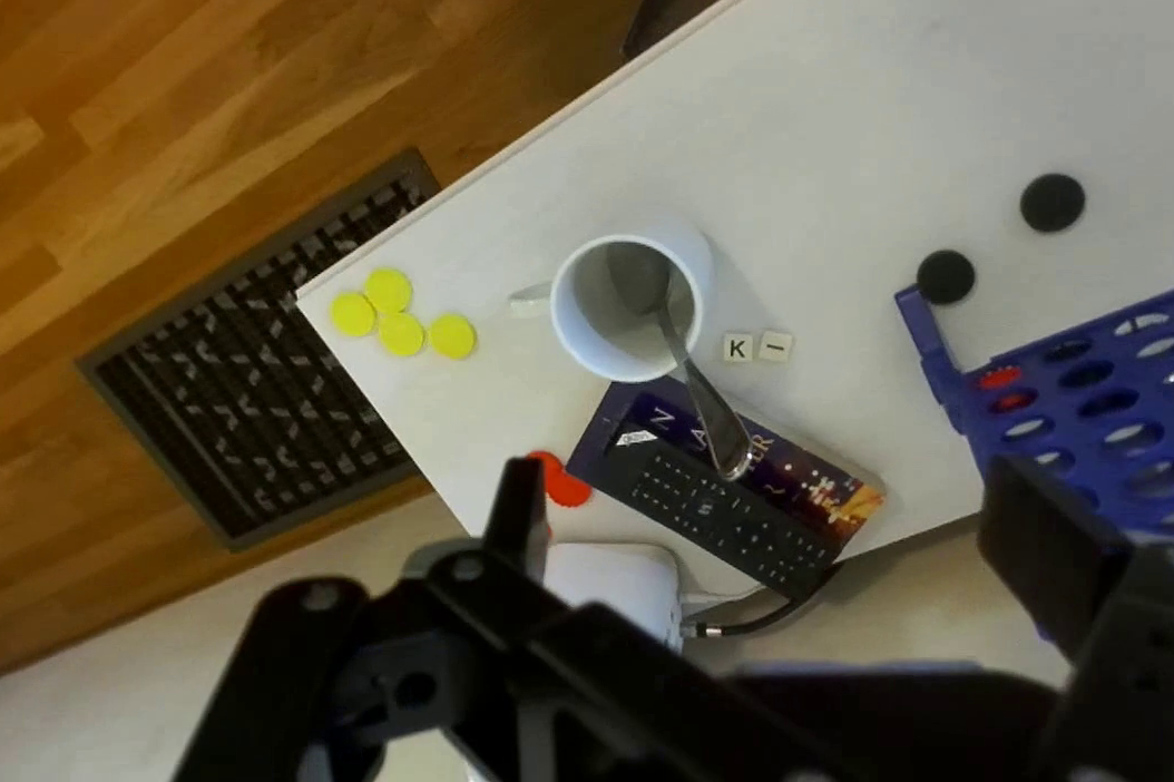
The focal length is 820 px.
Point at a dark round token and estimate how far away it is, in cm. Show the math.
Location: (1053, 198)
Opposite edges: (1053, 174), (1053, 232)
Span in the image = 232 - 174 = 58 px
True span: about 3.1 cm
Distance = focal length * true span / span in the image = 820 * 3.1 / 58 = 43.8 cm
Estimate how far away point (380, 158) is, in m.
1.16
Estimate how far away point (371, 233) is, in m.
1.21
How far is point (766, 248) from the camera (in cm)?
49.3
